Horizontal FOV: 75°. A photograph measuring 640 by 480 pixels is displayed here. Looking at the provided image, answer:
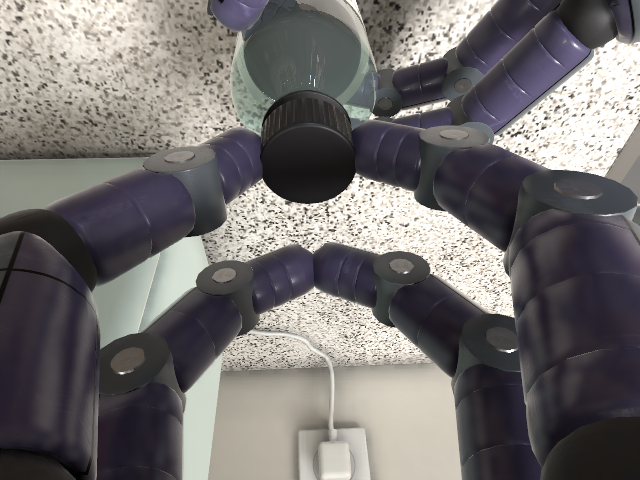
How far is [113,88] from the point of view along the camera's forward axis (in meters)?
0.29

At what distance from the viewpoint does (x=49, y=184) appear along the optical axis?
28.6 centimetres

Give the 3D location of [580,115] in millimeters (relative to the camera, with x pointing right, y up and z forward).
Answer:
(200, 96, 322)

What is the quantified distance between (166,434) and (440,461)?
0.51 meters

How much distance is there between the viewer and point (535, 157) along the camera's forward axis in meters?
0.35

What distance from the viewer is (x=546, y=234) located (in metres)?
0.07

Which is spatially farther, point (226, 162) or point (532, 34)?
point (532, 34)

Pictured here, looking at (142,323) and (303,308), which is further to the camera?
(303,308)

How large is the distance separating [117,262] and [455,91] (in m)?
0.19

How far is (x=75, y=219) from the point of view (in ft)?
0.29

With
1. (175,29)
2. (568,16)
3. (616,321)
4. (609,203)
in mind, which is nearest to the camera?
(616,321)

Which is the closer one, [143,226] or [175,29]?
[143,226]

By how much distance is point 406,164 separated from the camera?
0.12 meters

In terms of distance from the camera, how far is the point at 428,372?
0.59 meters

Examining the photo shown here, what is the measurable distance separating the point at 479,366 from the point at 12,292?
3.90 inches

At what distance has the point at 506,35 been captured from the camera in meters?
0.19

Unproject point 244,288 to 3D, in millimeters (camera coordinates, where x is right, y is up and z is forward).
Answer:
(-24, -16, 136)

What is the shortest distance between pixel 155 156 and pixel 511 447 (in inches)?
4.34

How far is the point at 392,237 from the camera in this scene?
0.41 metres

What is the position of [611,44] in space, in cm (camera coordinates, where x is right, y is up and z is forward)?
(19.7, 13.2, 28.4)

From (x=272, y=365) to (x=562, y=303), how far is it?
558mm

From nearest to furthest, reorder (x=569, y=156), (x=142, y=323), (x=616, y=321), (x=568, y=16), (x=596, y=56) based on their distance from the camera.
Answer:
(x=616, y=321), (x=568, y=16), (x=142, y=323), (x=596, y=56), (x=569, y=156)

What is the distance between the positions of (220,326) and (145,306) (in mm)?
142
